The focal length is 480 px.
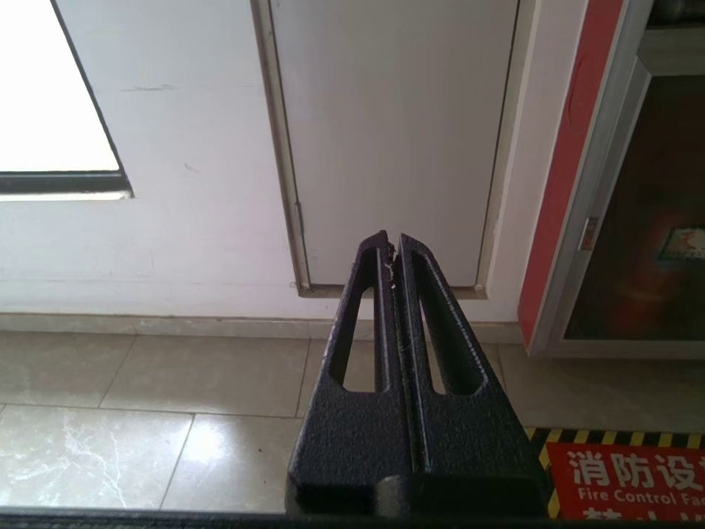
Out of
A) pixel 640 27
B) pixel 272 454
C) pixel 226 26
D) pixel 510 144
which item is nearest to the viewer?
pixel 640 27

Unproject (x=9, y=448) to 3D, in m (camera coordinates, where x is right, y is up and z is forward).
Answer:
(-0.975, -0.523, 1.337)

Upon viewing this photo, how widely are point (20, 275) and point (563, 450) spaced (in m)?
1.700

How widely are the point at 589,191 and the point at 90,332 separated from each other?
1594 millimetres

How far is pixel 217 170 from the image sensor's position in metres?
1.217

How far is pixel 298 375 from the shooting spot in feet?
4.835

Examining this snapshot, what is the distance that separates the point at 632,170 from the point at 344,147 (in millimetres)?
629

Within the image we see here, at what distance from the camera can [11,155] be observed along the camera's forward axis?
132.5 cm

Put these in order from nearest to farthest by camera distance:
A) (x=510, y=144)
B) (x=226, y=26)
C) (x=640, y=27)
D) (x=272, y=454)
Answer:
(x=640, y=27)
(x=226, y=26)
(x=510, y=144)
(x=272, y=454)

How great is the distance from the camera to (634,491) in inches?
45.09

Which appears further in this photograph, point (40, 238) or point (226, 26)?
point (40, 238)

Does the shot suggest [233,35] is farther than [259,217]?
No

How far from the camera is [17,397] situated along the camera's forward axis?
1467 mm

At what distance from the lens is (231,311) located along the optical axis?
1.546m

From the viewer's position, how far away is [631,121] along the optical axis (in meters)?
0.873

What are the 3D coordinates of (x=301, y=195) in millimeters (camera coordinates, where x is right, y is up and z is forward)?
(-136, 185, 1283)

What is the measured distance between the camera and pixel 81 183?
132.8cm

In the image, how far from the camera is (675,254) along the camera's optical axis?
1.058 m

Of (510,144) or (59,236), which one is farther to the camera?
(59,236)

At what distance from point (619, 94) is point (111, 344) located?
1.603m

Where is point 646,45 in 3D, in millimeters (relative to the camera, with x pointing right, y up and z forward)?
(486, 361, 792)

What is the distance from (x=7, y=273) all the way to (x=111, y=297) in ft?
1.086

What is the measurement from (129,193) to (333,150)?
57.0cm
